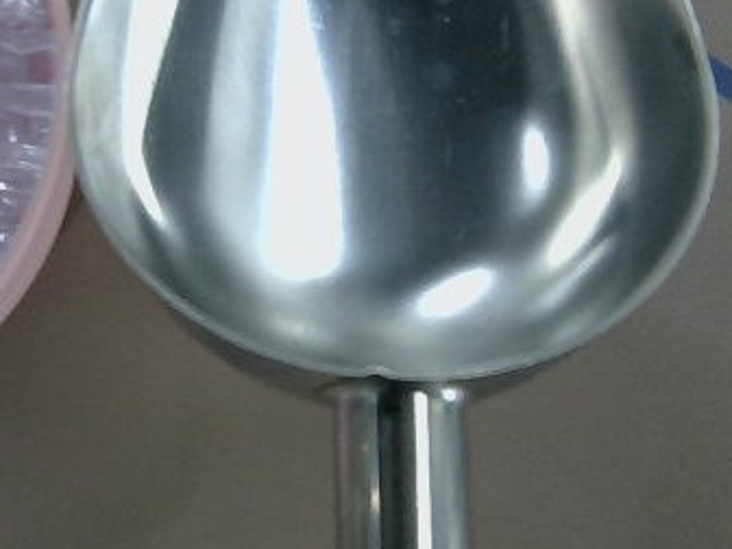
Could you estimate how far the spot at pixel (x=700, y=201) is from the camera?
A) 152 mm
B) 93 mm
A) 152 mm
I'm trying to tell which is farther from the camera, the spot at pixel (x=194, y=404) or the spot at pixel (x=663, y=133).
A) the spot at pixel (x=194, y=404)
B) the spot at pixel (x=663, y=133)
A) the spot at pixel (x=194, y=404)
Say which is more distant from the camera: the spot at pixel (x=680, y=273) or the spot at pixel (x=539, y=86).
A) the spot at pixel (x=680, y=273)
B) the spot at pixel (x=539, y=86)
A) the spot at pixel (x=680, y=273)
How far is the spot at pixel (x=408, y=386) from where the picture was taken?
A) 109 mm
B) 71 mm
A) 109 mm
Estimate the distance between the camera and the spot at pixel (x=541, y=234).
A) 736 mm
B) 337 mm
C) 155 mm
C) 155 mm
